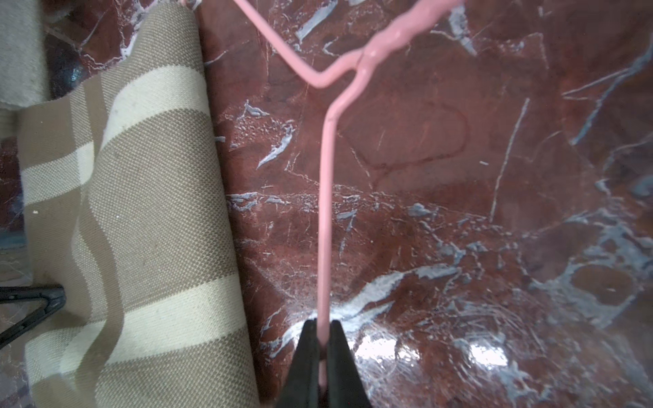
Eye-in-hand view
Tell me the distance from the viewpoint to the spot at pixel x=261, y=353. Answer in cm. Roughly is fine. ~16 cm
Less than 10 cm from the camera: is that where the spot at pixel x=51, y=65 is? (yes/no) no
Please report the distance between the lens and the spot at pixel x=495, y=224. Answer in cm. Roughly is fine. ~12 cm
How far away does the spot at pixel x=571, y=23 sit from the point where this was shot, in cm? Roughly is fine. ~11 cm
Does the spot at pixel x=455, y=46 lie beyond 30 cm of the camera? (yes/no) no
